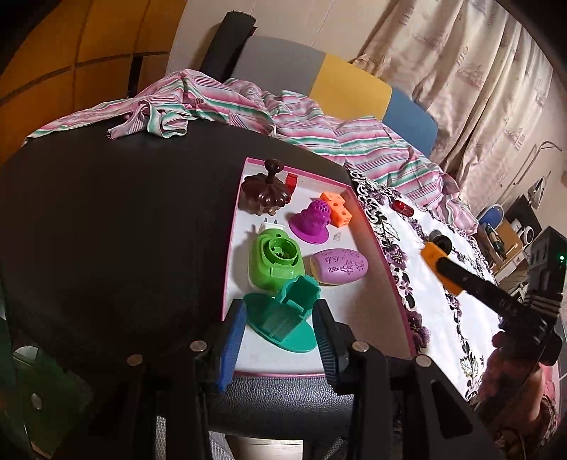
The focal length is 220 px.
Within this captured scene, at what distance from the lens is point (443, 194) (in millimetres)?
690

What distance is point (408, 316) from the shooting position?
249 millimetres

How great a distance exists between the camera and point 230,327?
9.1cm

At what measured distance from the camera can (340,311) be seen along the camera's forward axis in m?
0.220

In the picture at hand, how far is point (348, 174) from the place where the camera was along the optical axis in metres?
0.506

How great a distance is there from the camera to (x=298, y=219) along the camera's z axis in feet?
0.943

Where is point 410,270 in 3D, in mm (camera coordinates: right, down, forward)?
(224, 39, 320)

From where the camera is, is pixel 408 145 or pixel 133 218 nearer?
pixel 133 218

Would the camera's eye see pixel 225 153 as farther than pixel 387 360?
Yes

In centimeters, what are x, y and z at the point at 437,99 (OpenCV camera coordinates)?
(91.9, -85.8, 77.6)

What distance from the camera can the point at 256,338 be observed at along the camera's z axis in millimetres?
173

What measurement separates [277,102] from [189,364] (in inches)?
33.22

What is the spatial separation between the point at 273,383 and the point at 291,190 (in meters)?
0.245

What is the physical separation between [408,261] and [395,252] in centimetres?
3.2

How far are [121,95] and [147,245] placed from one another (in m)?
1.041

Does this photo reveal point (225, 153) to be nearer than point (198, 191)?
No

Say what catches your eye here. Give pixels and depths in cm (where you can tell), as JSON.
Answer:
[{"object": "flange", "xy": [312, 221], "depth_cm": 26.6}, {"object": "pink-rimmed tray", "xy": [236, 226]}]

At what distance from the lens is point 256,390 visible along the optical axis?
147mm
